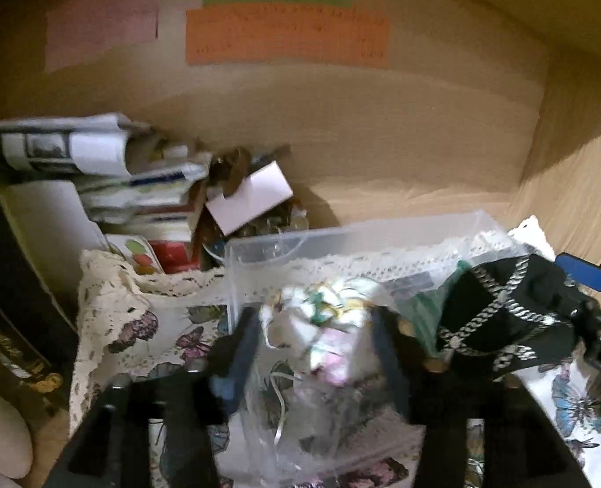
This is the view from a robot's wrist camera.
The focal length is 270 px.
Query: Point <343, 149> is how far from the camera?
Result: About 296 mm
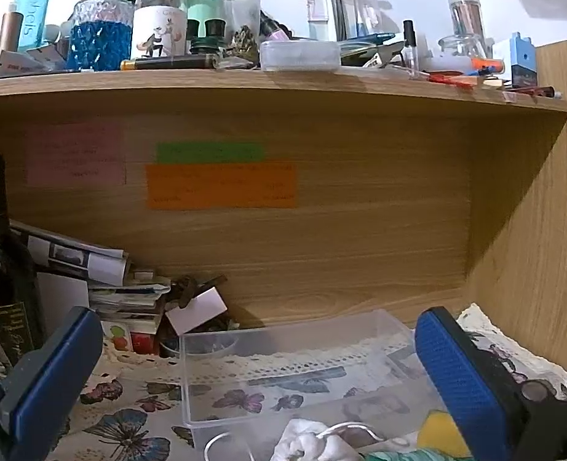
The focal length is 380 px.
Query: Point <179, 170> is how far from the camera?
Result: About 489 mm
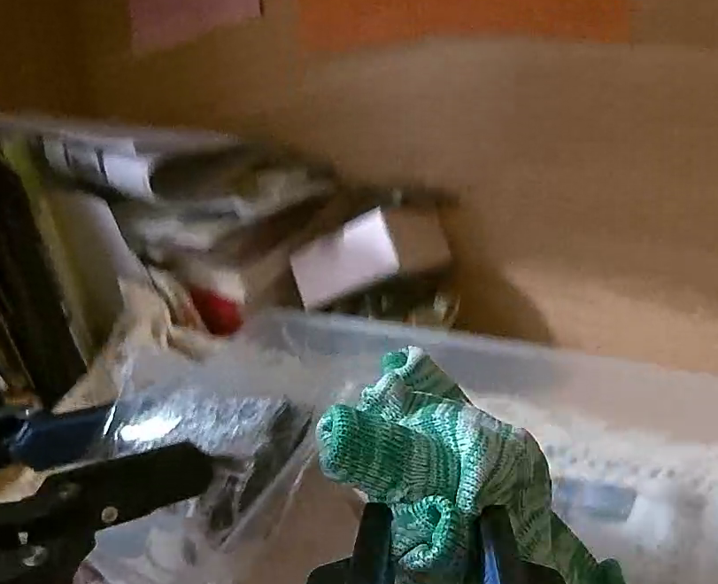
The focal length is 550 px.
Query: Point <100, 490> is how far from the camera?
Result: About 131 mm
